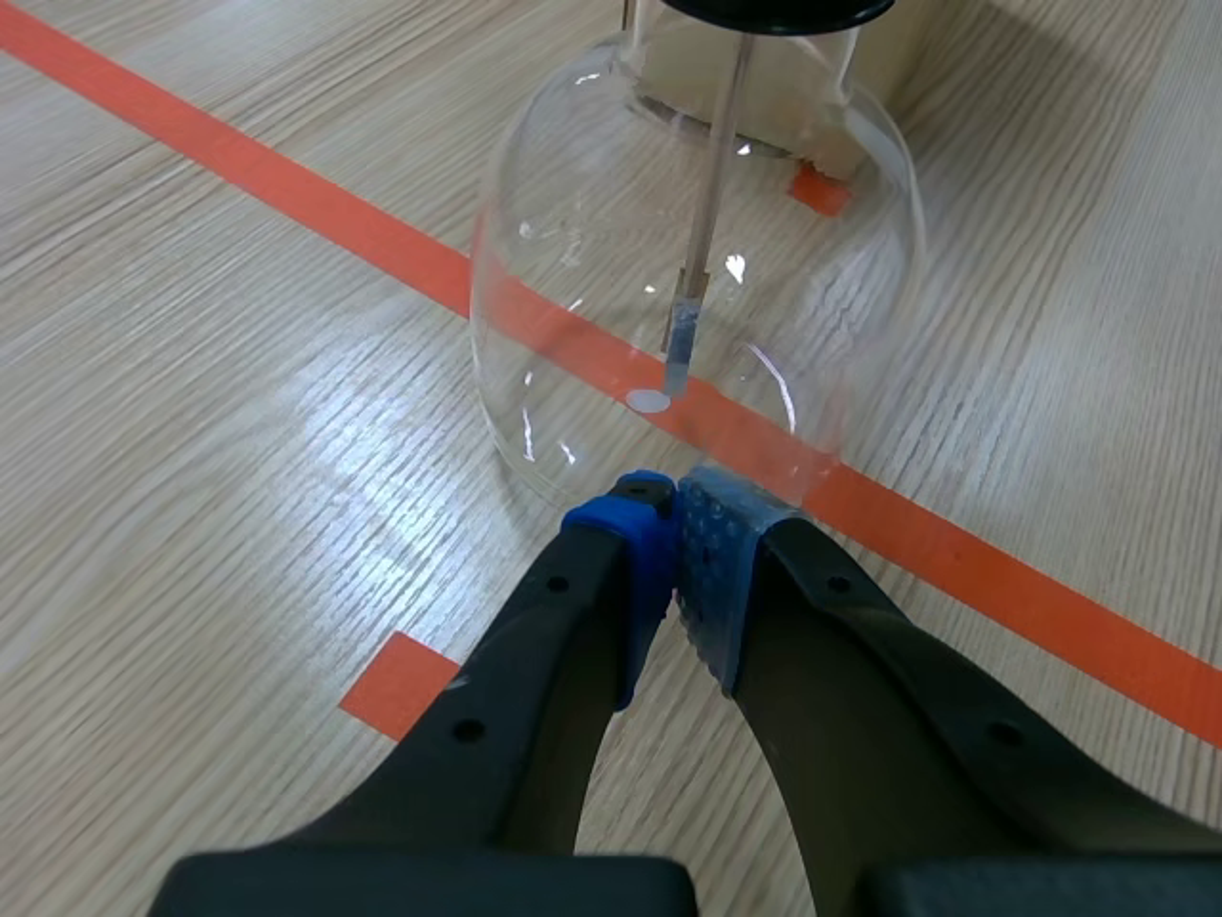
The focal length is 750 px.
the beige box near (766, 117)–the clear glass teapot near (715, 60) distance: 0.5 inches
